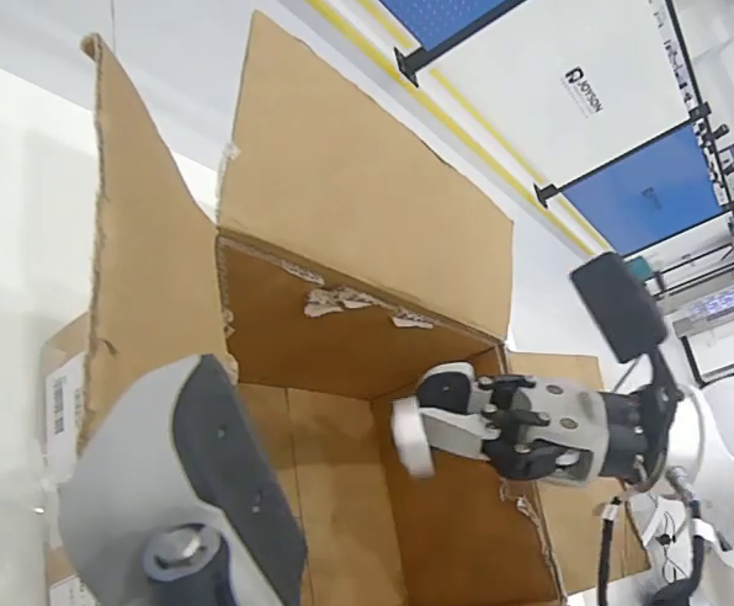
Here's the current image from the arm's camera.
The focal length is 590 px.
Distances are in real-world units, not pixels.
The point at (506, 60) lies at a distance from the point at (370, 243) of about 101.9 in.
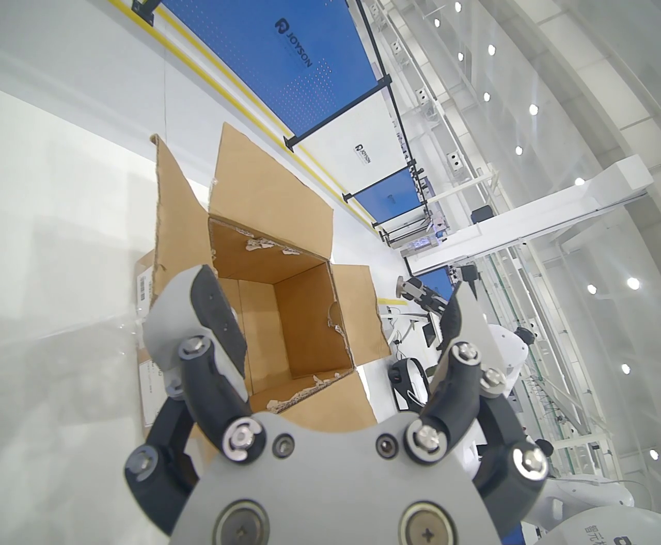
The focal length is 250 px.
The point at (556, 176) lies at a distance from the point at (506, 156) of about 51.9 in.
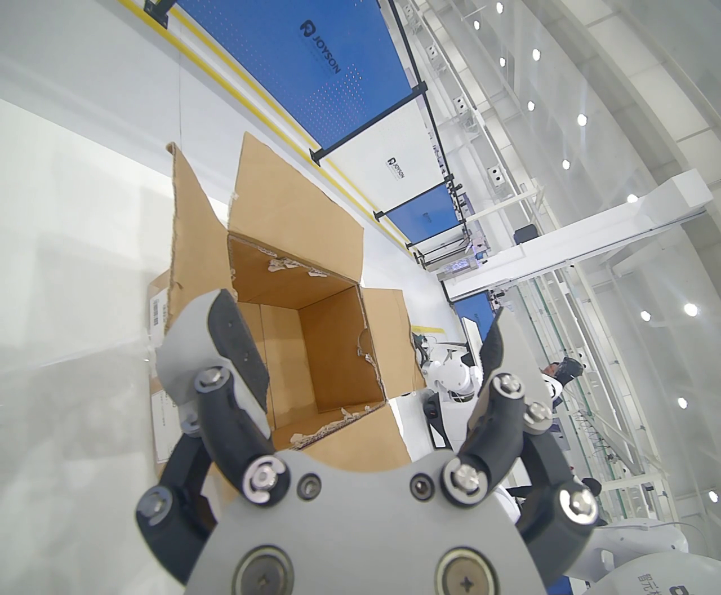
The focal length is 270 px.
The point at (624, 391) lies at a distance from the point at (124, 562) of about 348.4 in.
